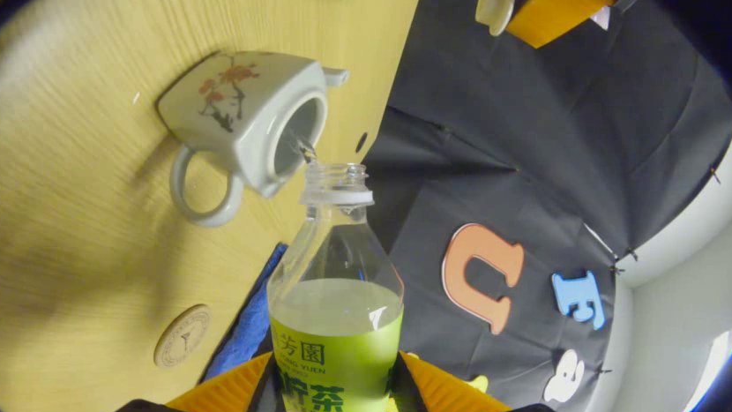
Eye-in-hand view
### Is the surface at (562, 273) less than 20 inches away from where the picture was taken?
Nope.

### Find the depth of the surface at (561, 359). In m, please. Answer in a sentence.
Relative to the camera, the surface at (561, 359) sits at a depth of 0.710 metres.

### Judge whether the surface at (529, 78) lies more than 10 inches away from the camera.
Yep.

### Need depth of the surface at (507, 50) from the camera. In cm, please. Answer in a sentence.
The distance between the lens and the surface at (507, 50) is 69.4 centimetres.

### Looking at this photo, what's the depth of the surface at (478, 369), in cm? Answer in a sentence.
The camera sees the surface at (478, 369) at a depth of 62.5 centimetres.

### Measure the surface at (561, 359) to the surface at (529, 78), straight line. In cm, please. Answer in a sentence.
The distance from the surface at (561, 359) to the surface at (529, 78) is 111.1 centimetres.

